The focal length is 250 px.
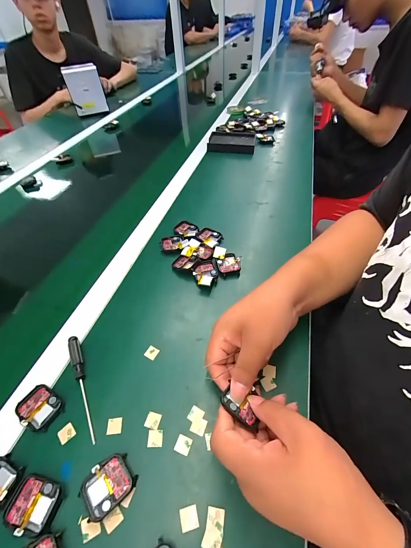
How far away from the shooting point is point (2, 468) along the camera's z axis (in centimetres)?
24.5

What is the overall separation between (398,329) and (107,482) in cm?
31.2

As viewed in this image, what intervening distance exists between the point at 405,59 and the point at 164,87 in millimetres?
1094

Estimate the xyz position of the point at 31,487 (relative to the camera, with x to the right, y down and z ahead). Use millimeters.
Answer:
(-165, 203, 234)

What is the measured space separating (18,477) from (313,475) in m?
0.273

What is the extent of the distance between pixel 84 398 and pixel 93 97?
3.814 feet

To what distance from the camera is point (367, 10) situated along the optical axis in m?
0.741

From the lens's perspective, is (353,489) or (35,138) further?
(35,138)

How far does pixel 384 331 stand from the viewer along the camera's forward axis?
0.246 m

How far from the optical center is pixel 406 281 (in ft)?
0.741

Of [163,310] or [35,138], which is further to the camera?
[35,138]

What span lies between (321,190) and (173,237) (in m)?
0.859

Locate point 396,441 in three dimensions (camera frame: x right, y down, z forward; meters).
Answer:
(0.174, 0.153, 0.224)

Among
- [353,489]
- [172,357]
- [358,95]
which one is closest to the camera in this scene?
[353,489]

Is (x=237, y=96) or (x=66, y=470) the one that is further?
(x=237, y=96)

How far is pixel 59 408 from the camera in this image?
0.281 meters

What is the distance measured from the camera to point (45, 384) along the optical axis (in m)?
0.297

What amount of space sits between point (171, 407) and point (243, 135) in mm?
774

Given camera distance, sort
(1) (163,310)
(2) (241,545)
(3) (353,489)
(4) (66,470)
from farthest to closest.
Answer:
1. (1) (163,310)
2. (4) (66,470)
3. (2) (241,545)
4. (3) (353,489)

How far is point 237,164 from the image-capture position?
2.230 ft

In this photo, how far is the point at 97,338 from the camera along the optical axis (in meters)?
0.332

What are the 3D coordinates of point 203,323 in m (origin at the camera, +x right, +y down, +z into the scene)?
(-0.003, 0.072, 0.356)

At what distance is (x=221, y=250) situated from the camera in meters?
0.427
